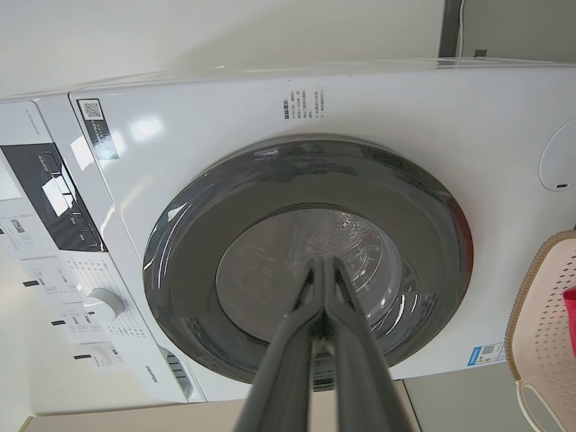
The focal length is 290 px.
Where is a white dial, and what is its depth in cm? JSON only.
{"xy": [104, 305], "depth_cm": 47.8}
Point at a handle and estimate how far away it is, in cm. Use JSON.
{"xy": [520, 384], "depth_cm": 48.7}
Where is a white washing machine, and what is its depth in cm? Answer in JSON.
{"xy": [410, 167], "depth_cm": 36.0}
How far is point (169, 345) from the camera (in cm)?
55.3
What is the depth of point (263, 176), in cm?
34.6
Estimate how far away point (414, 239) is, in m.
0.427
